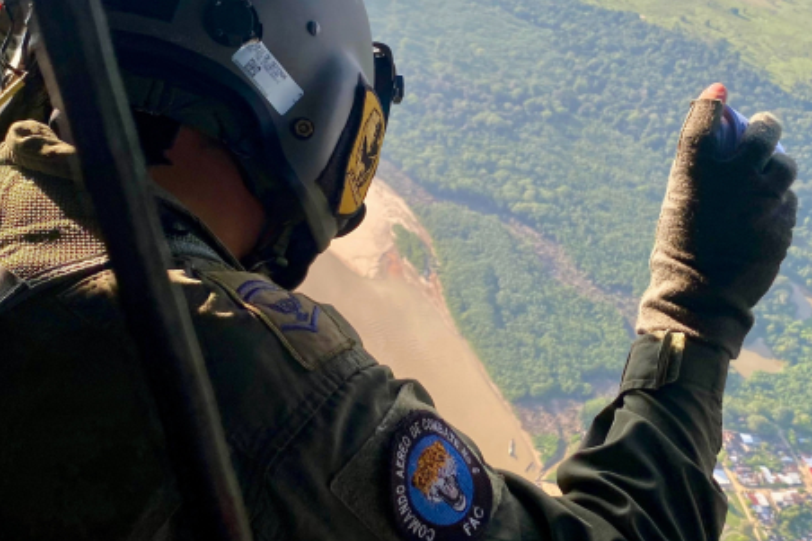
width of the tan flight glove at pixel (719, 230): 3.8 inches
